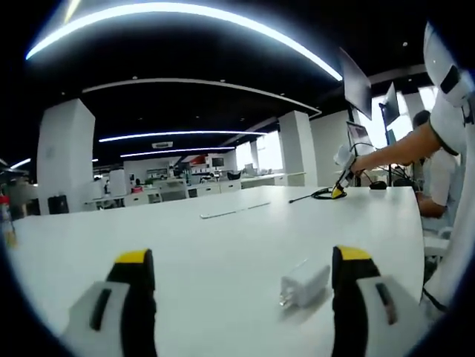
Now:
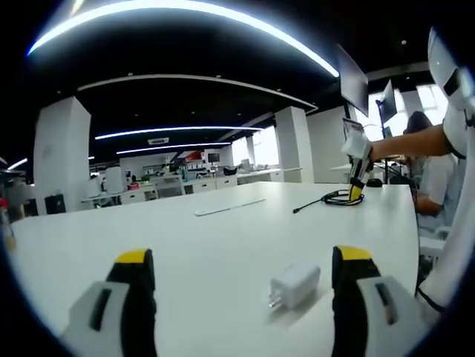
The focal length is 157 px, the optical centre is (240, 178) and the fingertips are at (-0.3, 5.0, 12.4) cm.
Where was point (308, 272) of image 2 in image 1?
[318, 271]
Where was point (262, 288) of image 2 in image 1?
[271, 288]
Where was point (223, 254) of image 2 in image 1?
[229, 255]
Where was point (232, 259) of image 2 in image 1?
[239, 260]
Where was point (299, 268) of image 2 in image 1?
[309, 267]
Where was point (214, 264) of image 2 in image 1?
[221, 265]
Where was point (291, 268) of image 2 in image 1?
[300, 268]
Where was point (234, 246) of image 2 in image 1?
[240, 247]
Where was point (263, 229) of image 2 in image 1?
[269, 231]
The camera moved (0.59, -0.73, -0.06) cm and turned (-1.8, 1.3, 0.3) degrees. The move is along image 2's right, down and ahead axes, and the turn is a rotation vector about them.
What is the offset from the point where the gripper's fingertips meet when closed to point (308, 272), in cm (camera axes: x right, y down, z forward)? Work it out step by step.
Same point in image 1: (318, 271)
Lens distortion: too large to triangulate
Estimated depth ≈ 12.2 cm
Right of the camera ≈ 6.6 cm
Down from the camera ≈ 9.2 cm
From the fingertips = (right, down, depth) - fingertips = (6.6, 9.2, 12.2) - (-0.3, 5.0, 12.4) = (6.9, 4.2, -0.2) cm
Between the fingers? no
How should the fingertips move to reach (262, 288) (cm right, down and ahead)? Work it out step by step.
Same point in image 1: (271, 288)
Lens distortion: too large to triangulate
Estimated depth ≈ 15.4 cm
Right of the camera ≈ 2.6 cm
Down from the camera ≈ 13.4 cm
From the fingertips = (right, down, depth) - fingertips = (2.6, 13.4, 15.4) - (-0.3, 5.0, 12.4) = (2.9, 8.4, 3.0) cm
Between the fingers? no
